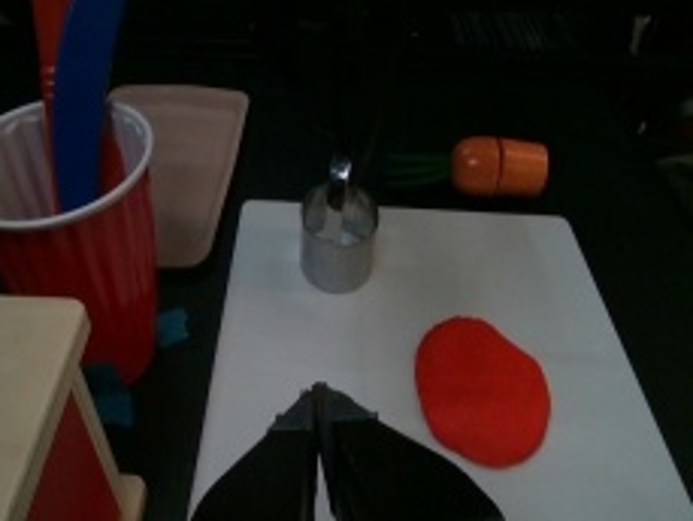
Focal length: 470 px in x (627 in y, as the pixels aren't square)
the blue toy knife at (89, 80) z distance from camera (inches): 9.7
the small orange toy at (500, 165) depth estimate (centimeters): 38.1
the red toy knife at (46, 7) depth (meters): 0.247
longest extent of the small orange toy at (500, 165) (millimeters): 77
